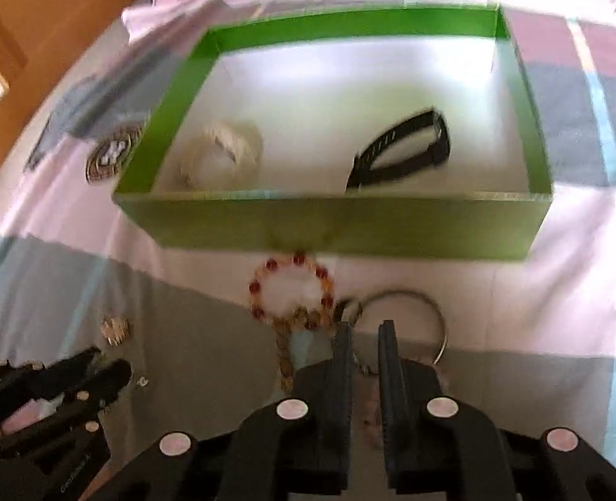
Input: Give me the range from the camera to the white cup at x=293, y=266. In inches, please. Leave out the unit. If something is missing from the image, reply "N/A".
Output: N/A
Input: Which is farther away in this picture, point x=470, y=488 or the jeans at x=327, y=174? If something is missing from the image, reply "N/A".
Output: N/A
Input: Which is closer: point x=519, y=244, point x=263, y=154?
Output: point x=519, y=244
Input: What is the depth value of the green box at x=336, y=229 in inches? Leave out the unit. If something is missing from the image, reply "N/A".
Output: 9.0
